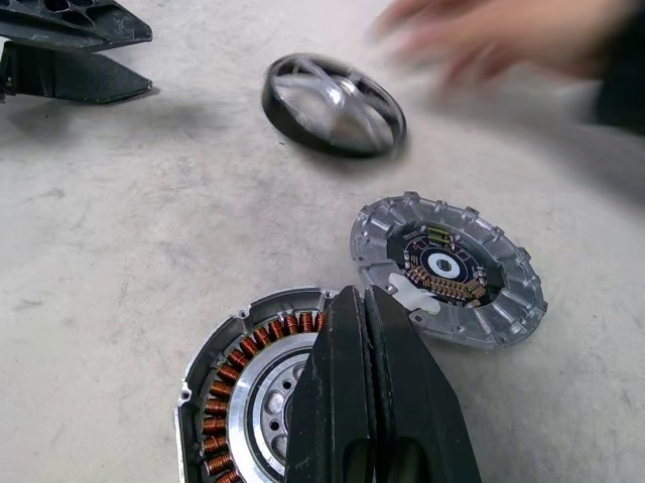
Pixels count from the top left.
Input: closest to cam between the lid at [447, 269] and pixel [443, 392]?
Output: Pixel [443, 392], I think.
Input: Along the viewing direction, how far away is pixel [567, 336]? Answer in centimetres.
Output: It's 16.7 centimeters away.
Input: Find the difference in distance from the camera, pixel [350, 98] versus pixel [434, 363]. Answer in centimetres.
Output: Pixel [350, 98] is 13.6 centimeters farther back.
